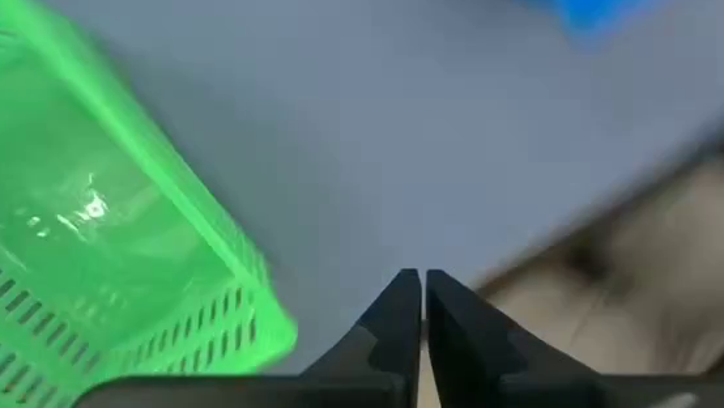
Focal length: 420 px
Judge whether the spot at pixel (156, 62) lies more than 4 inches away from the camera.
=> Yes.
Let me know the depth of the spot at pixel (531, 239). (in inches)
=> 9.7 inches.
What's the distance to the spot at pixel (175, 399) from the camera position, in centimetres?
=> 3.5 centimetres.
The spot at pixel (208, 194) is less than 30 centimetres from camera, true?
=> Yes.
